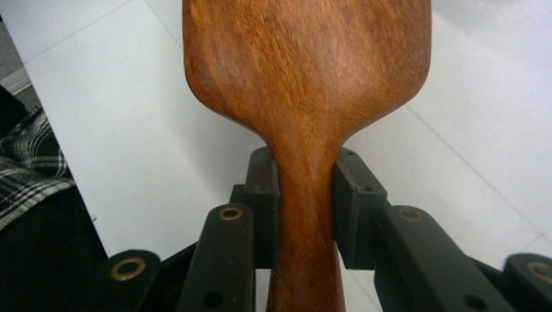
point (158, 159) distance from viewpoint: 18.4 centimeters
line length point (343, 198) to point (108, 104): 19.1 centimeters
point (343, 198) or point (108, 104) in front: point (343, 198)
